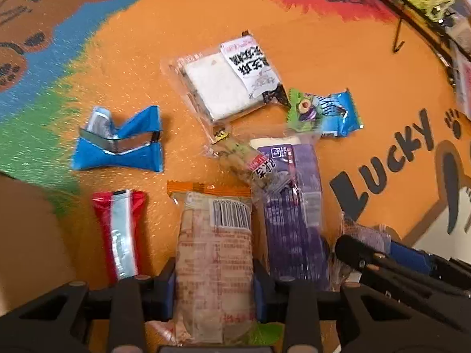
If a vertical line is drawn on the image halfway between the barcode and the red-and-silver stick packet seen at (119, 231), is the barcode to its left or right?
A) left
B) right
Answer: B
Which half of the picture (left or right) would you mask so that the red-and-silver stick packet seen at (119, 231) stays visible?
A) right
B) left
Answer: A
